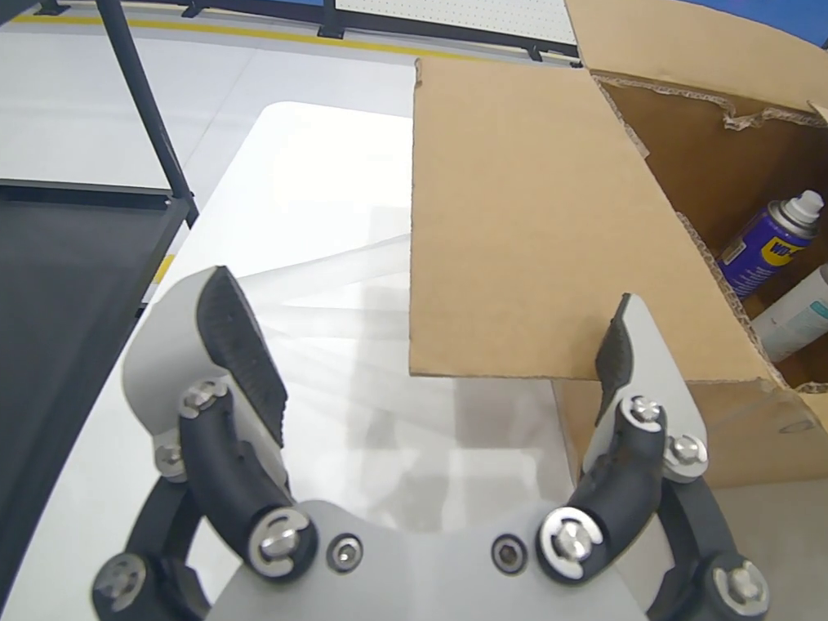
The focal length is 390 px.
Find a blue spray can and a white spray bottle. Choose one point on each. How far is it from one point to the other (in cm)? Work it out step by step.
Blue spray can: pixel (775, 242), depth ≈ 30.1 cm
White spray bottle: pixel (826, 306), depth ≈ 26.5 cm
Offset in the image plane ≈ 5.1 cm
Depth offset = 30.1 − 26.5 = 3.6 cm
Total distance = √(offset in the image plane² + depth offset²) = √(5.1² + 3.6²) = 6.2 cm
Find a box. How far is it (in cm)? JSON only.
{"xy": [533, 198], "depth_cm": 17.2}
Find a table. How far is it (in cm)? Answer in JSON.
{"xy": [287, 172], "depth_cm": 40.3}
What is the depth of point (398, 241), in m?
0.361
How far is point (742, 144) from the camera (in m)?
0.309
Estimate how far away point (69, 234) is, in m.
0.578
